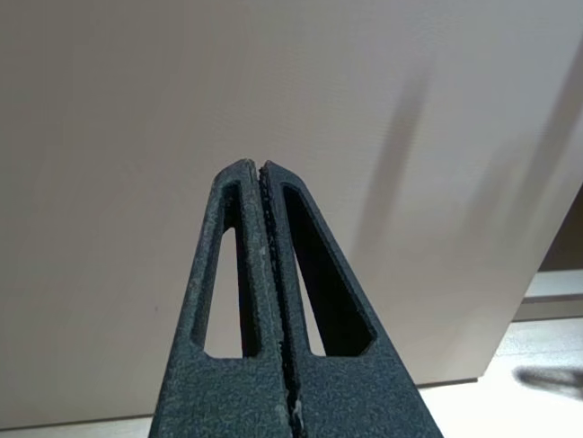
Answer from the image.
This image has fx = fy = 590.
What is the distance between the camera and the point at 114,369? 74.2 cm
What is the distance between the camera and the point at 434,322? 81.9 cm
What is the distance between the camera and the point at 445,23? 51.5 cm
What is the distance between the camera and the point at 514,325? 103.3 cm
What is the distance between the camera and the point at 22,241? 56.5 cm
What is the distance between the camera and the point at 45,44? 43.8 cm
